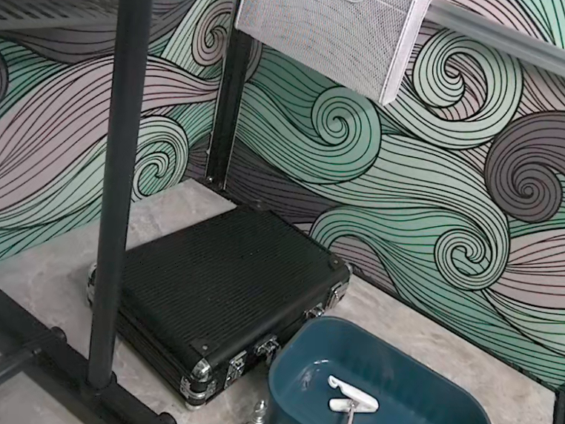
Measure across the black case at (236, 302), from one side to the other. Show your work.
Actual size ≈ 20.9 cm
Edge pixels: (173, 233), (278, 348)
Size in the image = √((278 − 173)² + (348 − 233)²) = 156 px
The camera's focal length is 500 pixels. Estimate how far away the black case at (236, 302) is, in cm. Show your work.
Depth = focal length × actual size / size in the image = 500 × 20.9 / 156 = 67.0 cm
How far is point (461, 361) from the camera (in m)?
0.743
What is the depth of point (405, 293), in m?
0.897
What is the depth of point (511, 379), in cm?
74.2
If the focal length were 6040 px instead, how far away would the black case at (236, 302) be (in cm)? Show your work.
Depth = focal length × actual size / size in the image = 6040 × 20.9 / 156 = 809.2 cm
